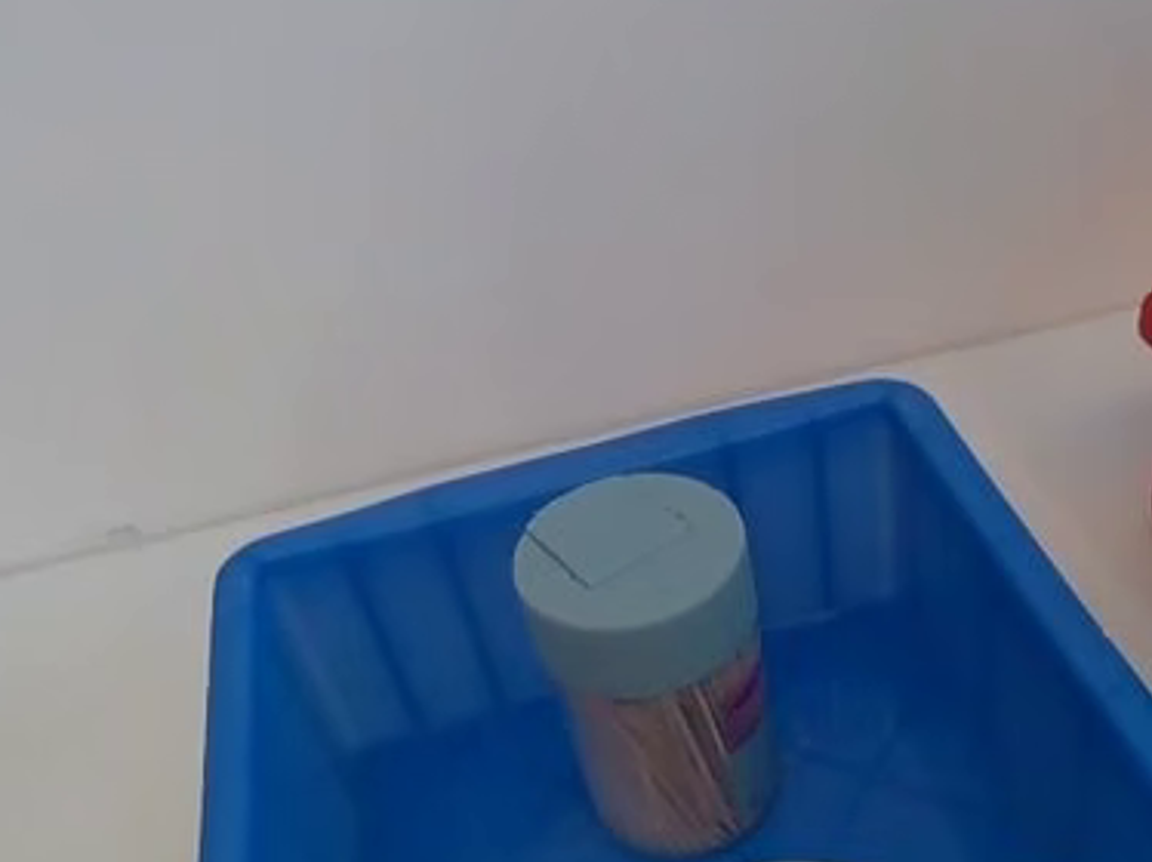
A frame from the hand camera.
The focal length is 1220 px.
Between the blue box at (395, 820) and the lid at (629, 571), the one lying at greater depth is the blue box.
